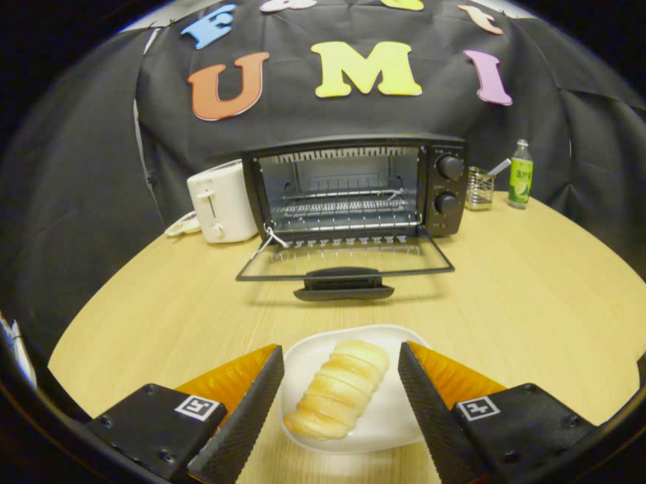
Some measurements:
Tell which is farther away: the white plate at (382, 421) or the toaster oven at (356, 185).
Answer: Probably the toaster oven.
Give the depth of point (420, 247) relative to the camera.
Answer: Around 349 millimeters.
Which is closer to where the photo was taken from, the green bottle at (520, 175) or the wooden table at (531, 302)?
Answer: Going with the wooden table.
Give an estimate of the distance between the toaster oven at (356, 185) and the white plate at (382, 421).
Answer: I'd say 520 millimeters.
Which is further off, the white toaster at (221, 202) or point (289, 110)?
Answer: My answer is point (289, 110).
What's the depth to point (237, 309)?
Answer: Roughly 273 millimeters from the viewpoint.
